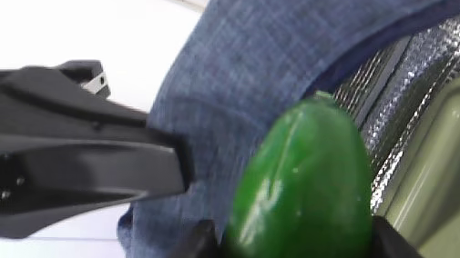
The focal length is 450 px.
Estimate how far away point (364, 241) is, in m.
0.101
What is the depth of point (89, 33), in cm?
98.1
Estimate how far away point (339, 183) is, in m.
0.097
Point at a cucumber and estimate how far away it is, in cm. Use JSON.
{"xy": [296, 225], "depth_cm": 9.4}
